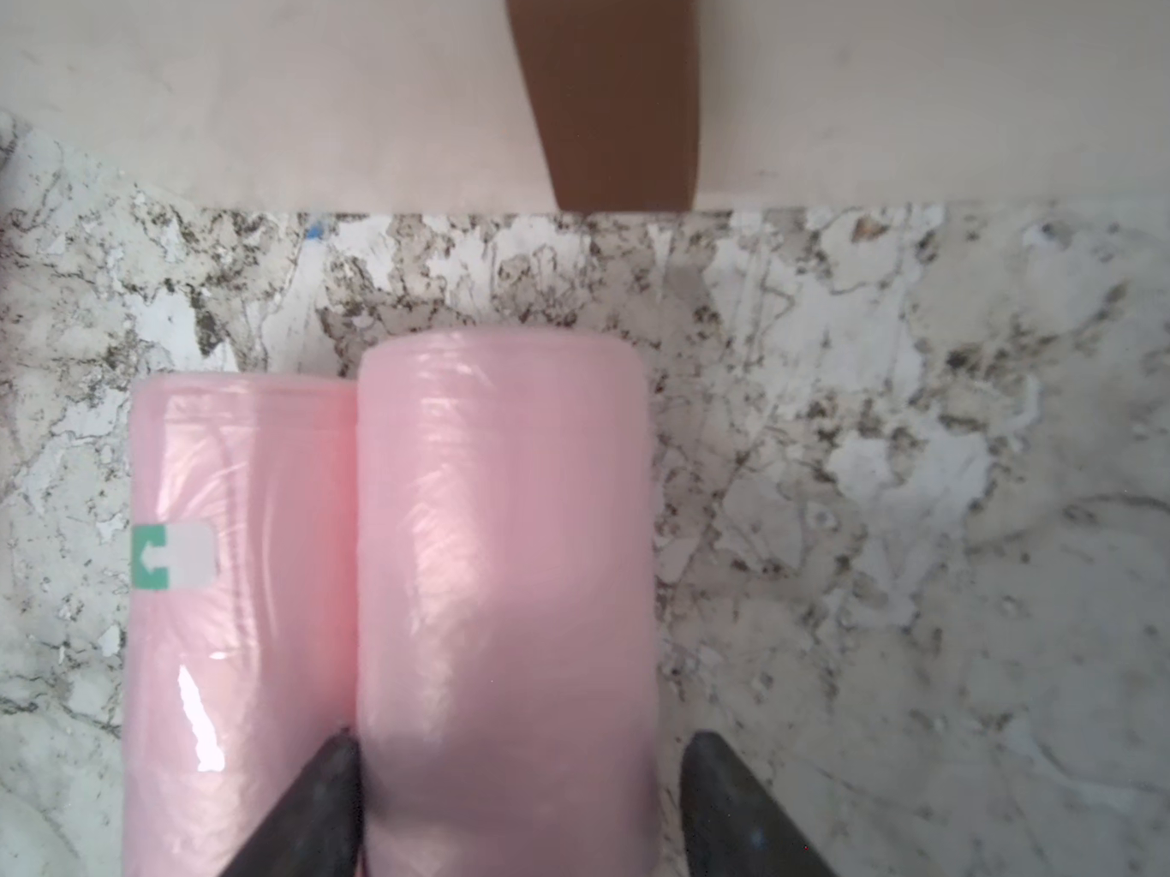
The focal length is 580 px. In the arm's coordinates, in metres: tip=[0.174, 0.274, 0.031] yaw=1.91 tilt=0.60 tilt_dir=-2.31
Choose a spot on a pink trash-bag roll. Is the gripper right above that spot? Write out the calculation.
Pink trash-bag roll: pixel (508, 706)
Where the gripper would land: (513, 772)
Error right in the picture ≈ 0.005 m
Error up in the picture ≈ 0.016 m
Picture right, in the arm's axes = (cos(yaw), sin(yaw)) = (cos(1.91), sin(1.91)) = (-0.333, 0.943)
Picture up, in the arm's axes = (-sin(yaw), cos(yaw)) = (-0.943, -0.333)
Move = error right × picture right + error up × picture up = 0.005 × (-0.333, 0.943) + 0.016 × (-0.943, -0.333) = (-0.017, -0.001) m
New position = tip + move = (0.174, 0.274) + (-0.017, -0.001) = (0.157, 0.273) m
Distance to move = √((-0.017)² + (-0.001)²) = 0.017 m
Lined up (within 0.02 m)? 0.017 < 0.02, so yes
